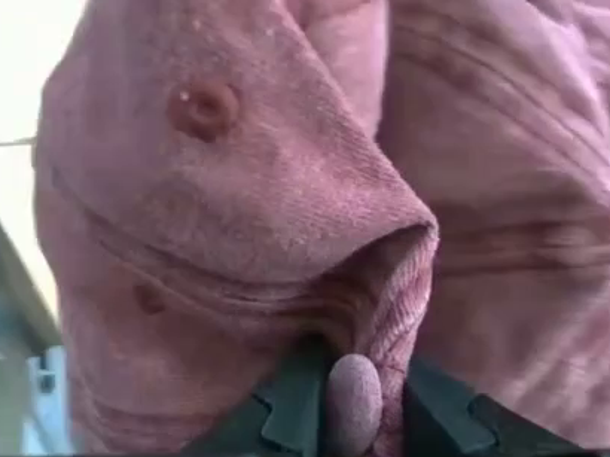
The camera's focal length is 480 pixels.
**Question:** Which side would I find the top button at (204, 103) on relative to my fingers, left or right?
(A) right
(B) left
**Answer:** B

